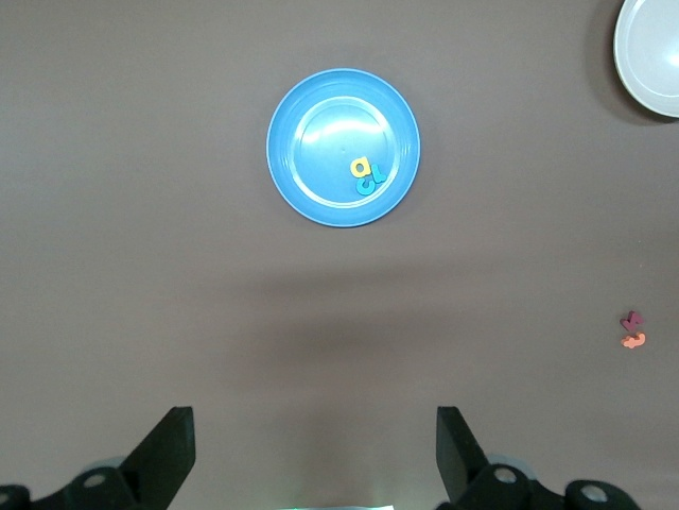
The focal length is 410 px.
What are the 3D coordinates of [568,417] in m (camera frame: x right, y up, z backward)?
(0.344, -0.240, -0.622)

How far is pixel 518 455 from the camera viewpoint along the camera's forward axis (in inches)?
25.05

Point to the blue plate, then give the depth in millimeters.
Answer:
(318, 139), 544 millimeters

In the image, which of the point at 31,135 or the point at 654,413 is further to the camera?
the point at 654,413

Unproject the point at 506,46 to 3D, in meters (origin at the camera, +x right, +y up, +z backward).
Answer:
(0.209, 0.272, -0.520)

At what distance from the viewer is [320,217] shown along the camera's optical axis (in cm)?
55.4

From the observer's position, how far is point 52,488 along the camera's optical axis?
66.4 centimetres

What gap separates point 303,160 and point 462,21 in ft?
0.872

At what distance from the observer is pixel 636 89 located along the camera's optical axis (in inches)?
20.25

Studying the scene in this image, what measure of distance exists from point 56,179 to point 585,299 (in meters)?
0.763

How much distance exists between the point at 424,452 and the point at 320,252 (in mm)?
354

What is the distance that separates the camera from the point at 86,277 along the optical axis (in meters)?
0.591

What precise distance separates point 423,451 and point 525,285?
29.9 centimetres

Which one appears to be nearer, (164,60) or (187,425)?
(187,425)

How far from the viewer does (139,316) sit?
60.2cm

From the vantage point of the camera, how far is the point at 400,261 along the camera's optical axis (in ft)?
1.900

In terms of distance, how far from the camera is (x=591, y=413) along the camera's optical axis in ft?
2.037

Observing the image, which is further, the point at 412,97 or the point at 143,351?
the point at 143,351
